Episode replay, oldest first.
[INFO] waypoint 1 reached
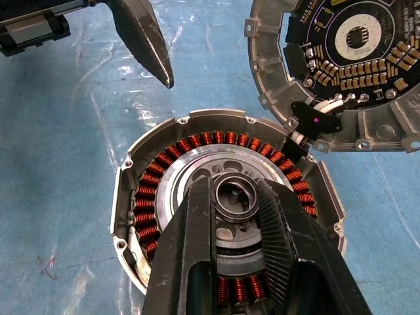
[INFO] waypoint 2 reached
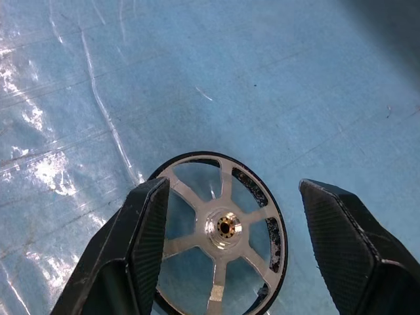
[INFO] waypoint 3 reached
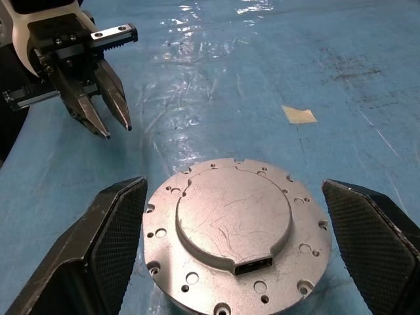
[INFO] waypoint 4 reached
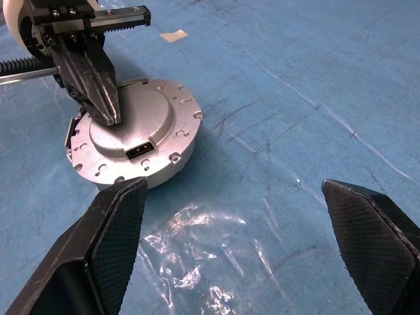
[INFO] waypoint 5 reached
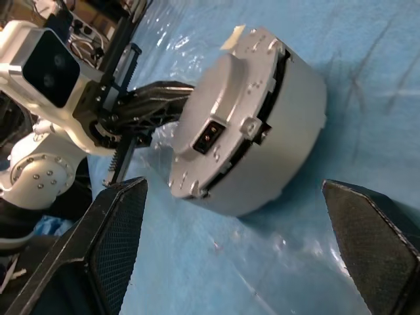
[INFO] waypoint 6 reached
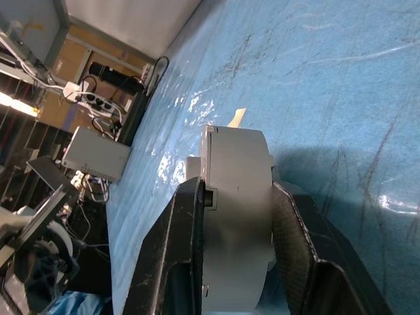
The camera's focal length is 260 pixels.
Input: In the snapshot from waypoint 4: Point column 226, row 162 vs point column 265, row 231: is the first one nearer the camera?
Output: No.
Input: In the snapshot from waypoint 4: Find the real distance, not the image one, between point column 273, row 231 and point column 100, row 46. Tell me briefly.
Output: approx 16.4 centimetres
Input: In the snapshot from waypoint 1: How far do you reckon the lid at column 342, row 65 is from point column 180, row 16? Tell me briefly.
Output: roughly 18.1 centimetres
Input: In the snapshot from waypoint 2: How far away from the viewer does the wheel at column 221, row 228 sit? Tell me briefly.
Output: Looks like 11.8 centimetres.
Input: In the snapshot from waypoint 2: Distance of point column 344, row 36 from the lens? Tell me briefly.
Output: Maybe 23.1 centimetres.
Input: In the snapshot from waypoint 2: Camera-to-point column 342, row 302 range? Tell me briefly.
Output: Approximately 7.3 centimetres.
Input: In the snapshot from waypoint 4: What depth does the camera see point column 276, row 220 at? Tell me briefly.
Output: Close to 16.0 centimetres.
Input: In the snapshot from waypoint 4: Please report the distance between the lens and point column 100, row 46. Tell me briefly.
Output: 17.3 centimetres from the camera.
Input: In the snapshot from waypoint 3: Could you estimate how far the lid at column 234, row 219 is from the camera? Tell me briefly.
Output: The depth is 11.0 centimetres.
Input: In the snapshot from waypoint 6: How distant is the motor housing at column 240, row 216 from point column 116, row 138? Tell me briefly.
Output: It comes to 83.3 centimetres.
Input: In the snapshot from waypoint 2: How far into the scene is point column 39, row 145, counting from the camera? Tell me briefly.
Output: The depth is 13.3 centimetres.
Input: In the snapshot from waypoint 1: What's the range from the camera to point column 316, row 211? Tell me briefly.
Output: Roughly 11.0 centimetres.
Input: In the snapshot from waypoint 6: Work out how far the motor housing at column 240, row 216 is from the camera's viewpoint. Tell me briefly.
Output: Approximately 9.0 centimetres.
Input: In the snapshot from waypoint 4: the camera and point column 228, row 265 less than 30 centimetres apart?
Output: Yes.
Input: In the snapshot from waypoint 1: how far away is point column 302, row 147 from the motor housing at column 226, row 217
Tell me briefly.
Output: About 5.1 centimetres apart.
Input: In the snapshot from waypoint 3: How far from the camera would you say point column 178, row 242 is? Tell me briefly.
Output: 11.4 centimetres, roughly.
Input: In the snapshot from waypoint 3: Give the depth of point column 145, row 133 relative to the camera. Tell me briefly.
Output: That's 23.6 centimetres.
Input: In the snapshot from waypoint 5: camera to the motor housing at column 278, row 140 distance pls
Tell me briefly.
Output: 9.8 centimetres from the camera.
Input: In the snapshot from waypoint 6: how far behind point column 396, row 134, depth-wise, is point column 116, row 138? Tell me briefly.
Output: 75.9 centimetres.
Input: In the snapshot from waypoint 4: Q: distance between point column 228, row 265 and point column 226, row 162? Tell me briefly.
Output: I get 7.1 centimetres.
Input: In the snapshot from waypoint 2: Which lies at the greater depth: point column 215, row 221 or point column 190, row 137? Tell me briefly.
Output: It would be point column 190, row 137.
